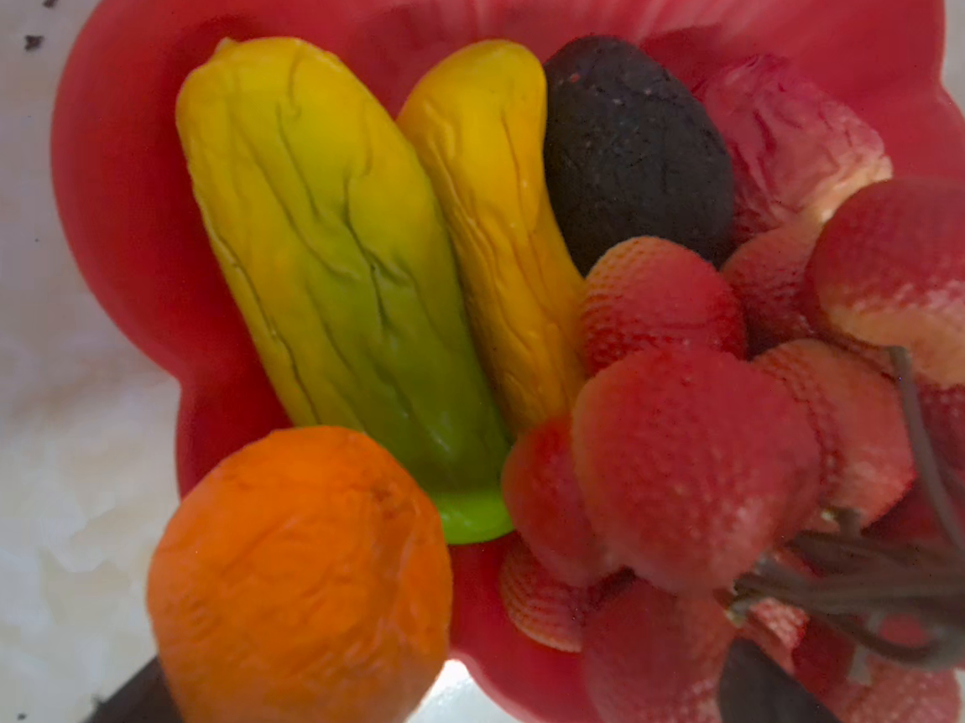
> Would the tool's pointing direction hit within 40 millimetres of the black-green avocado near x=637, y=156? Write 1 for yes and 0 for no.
0
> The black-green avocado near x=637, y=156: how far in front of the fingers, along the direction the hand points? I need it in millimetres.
93 millimetres in the pointing direction.
